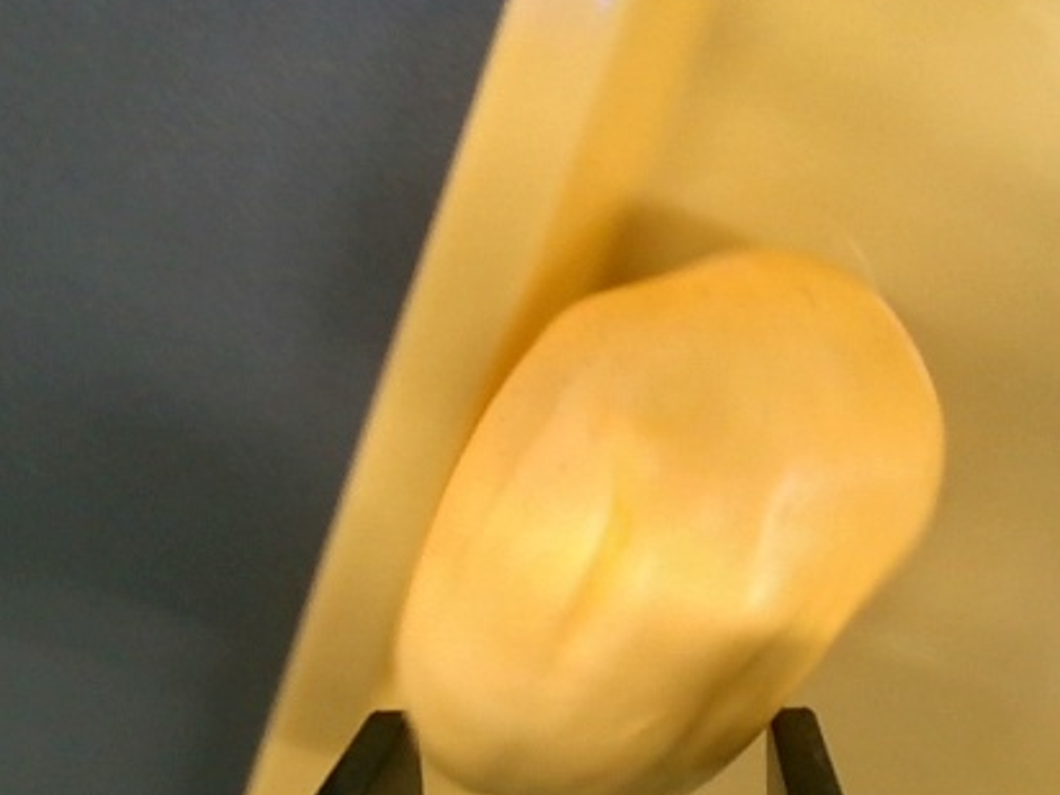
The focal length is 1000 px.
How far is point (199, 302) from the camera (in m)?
0.17
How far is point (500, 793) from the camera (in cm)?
13.7
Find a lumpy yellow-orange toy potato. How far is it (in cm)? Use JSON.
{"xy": [675, 528], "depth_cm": 12.1}
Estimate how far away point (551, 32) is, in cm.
12.7
